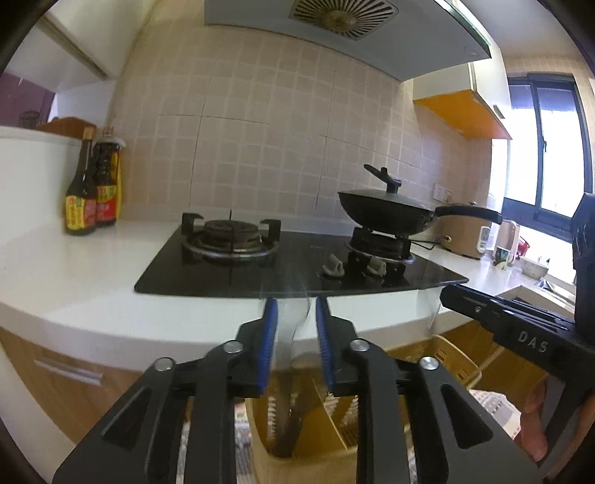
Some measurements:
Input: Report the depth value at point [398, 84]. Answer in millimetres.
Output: 785
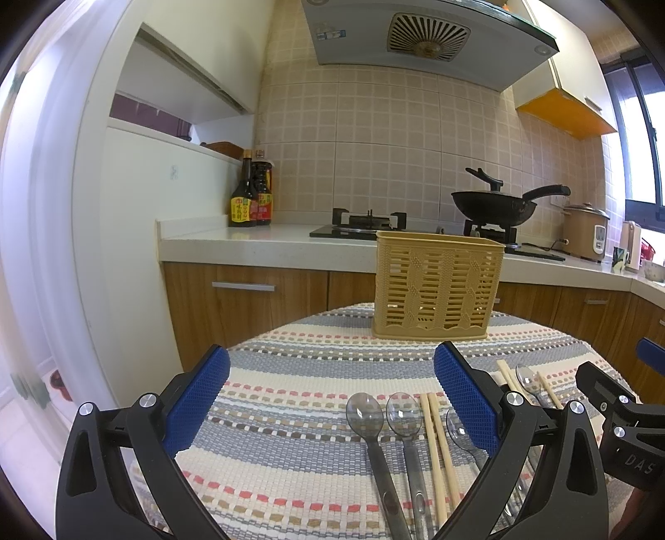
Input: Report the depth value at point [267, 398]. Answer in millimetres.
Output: 231
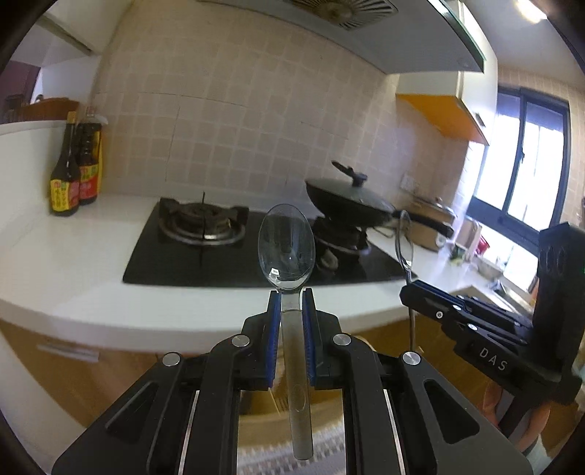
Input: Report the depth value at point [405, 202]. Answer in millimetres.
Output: 1180
